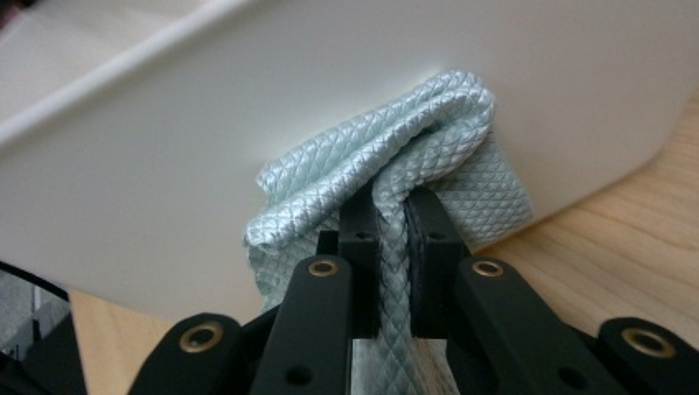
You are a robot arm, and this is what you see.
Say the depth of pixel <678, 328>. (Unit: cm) Roughly 13.1 centimetres from the viewpoint.
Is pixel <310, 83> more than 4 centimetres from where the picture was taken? yep
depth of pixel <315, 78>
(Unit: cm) Looks like 8.7 centimetres.
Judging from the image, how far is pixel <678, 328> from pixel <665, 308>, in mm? 7 millimetres
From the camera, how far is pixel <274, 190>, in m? That's 0.094 metres.
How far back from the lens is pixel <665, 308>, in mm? Approximately 136 millimetres.
